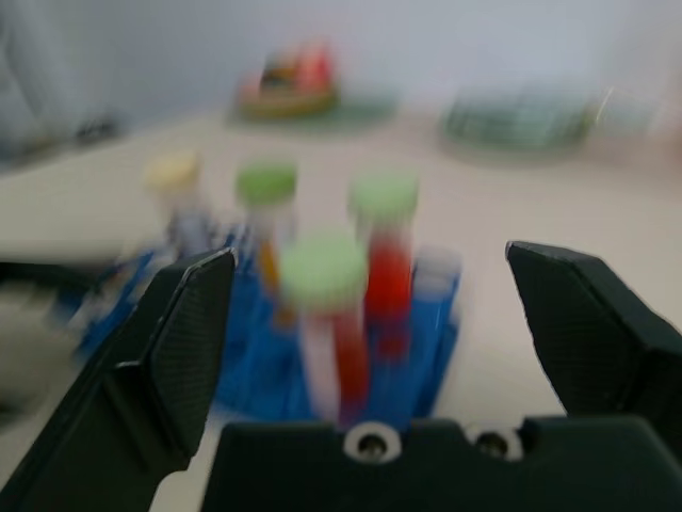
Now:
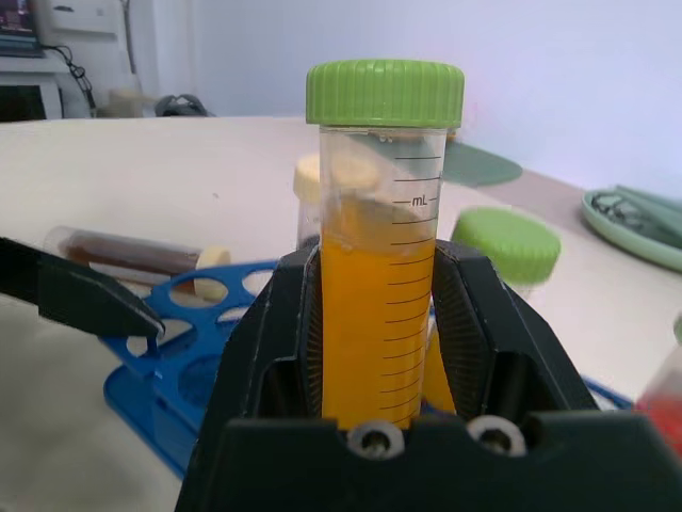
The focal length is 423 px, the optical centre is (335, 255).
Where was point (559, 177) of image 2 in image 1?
[428, 96]
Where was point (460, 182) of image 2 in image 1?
[341, 130]
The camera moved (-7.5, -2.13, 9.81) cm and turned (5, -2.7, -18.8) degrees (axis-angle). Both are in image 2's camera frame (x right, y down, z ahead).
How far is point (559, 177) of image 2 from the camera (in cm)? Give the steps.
Match in image 1: (428, 96)
Lens distortion: small
Corrected for the turn = (428, 96) rotated by (-5, 2.7, 18.8) degrees = (486, 175)
Parallax in x = 486 − 559 = -73 px
Pixels from centre = 486 − 335 = 151 px
Depth = (focal length × move right − pixels from centre × move ahead) ÷ parallax = (423 × (-7.5) − 151 × 9.81) ÷ (-73) = (-3172.5 − 1481.31) ÷ (-73) = -4653.81 ÷ (-73) = 63.8 cm
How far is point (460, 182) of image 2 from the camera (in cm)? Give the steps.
Match in image 1: (341, 130)
Lens distortion: small
Corrected for the turn = (341, 130) rotated by (-5, 2.7, 18.8) degrees = (394, 180)
Parallax in x = 394 − 460 = -66 px
Pixels from centre = 394 − 335 = 59 px
Depth = (focal length × move right − pixels from centre × move ahead) ÷ parallax = (423 × (-7.5) − 59 × 9.81) ÷ (-66) = (-3172.5 − 578.79) ÷ (-66) = -3751.29 ÷ (-66) = 56.8 cm
